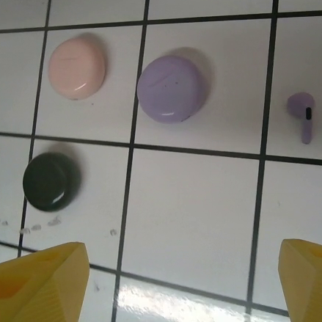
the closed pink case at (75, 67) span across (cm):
4.8
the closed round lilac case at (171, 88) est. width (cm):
4.8
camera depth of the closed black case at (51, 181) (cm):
23.1
